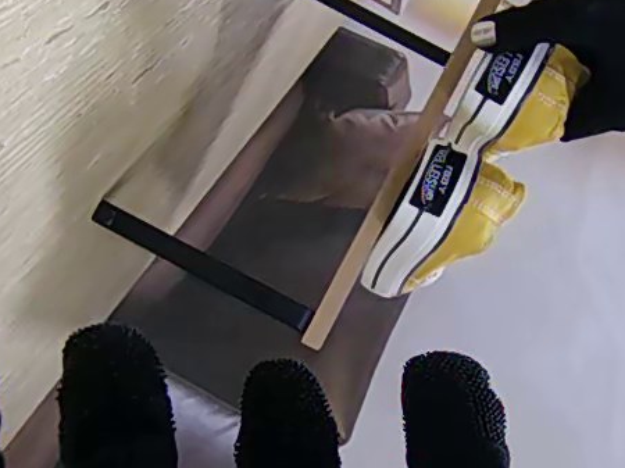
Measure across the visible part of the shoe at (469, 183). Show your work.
True size ≈ 16.1 cm
Edge pixels: (412, 290), (545, 44)
Apparent size = √((545 − 412)² + (290 − 44)²) = 280 px
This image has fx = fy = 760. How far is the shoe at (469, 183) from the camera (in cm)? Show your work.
Distance from the camera = focal length × true size / apparent size = 760 × 16.1 / 280 = 43.7 cm
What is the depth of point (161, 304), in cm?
65.3
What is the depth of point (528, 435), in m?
0.653
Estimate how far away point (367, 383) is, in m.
0.651
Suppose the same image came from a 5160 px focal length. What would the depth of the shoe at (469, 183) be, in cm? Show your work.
Distance from the camera = focal length × true size / apparent size = 5160 × 16.1 / 280 = 296.7 cm
